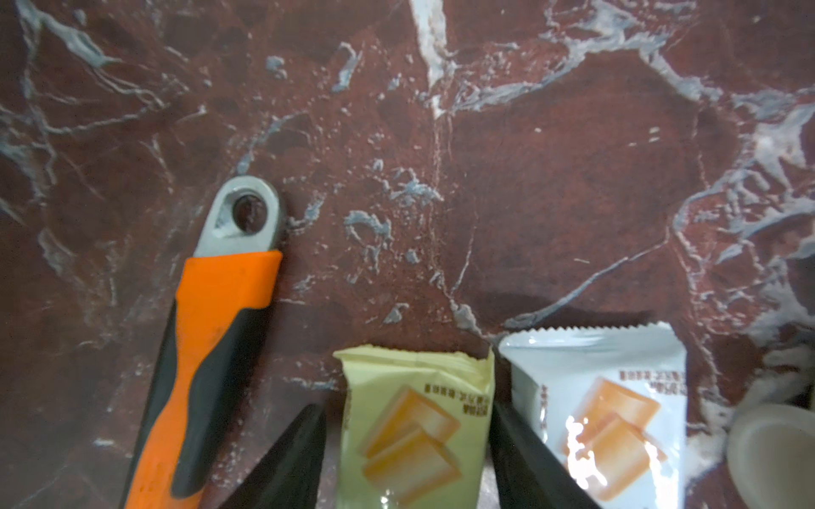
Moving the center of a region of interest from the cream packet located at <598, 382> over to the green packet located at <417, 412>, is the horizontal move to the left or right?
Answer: left
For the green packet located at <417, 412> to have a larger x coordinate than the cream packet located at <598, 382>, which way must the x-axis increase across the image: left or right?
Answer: left
